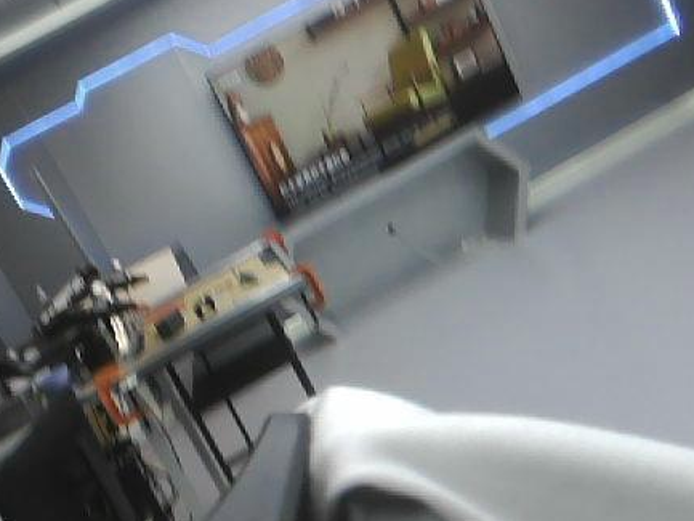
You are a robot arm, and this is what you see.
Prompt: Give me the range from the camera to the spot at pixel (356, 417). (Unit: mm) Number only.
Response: 113

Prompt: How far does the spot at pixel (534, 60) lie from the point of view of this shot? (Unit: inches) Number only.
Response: 177.1

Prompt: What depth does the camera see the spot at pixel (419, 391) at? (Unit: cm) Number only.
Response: 332.4

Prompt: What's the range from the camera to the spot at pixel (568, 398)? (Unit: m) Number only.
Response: 2.748

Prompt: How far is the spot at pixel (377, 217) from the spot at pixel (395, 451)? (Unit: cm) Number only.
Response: 465.4

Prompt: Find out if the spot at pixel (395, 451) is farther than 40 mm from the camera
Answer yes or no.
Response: Yes

